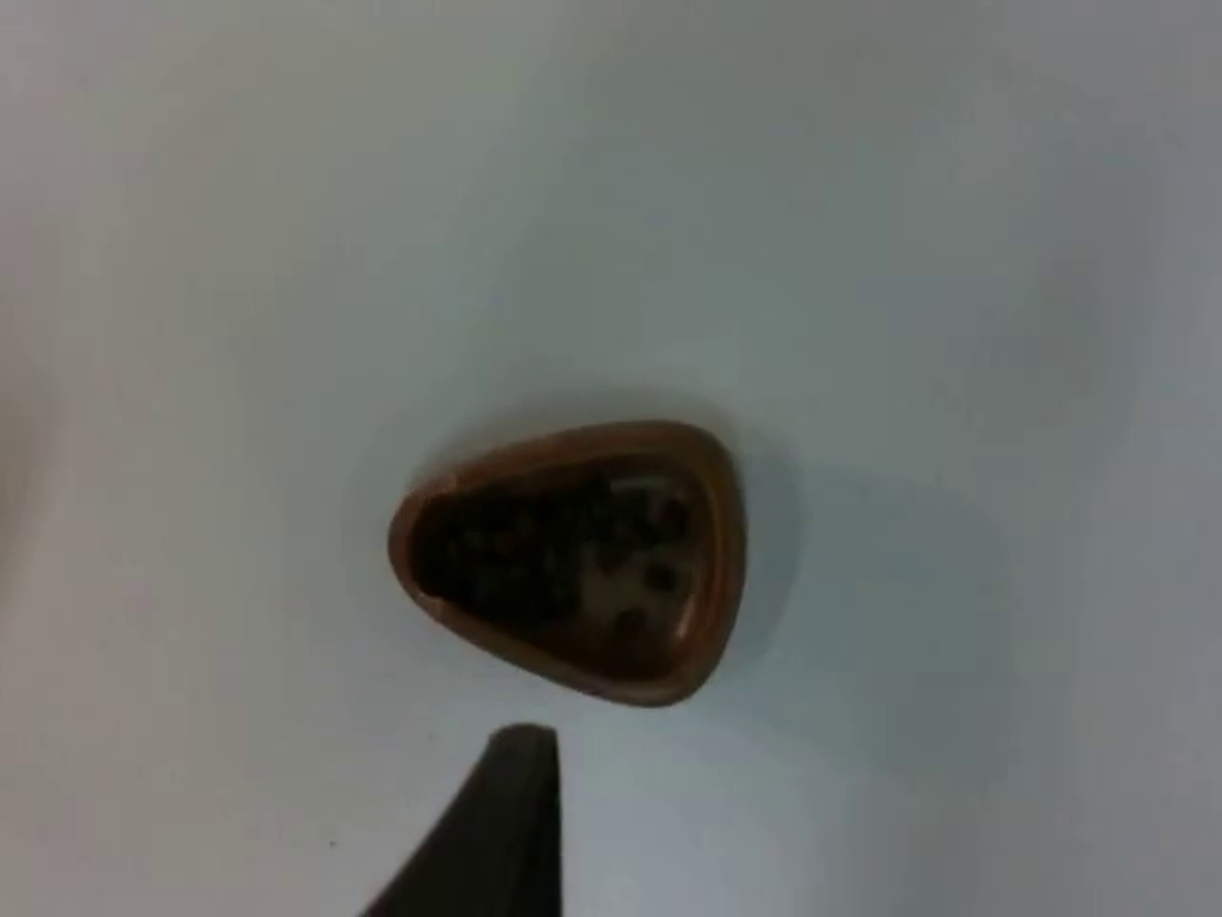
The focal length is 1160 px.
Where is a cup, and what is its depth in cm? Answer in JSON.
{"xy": [575, 558], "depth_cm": 31.7}
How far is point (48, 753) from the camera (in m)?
0.331
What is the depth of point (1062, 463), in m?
0.319
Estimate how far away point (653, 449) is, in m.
0.300
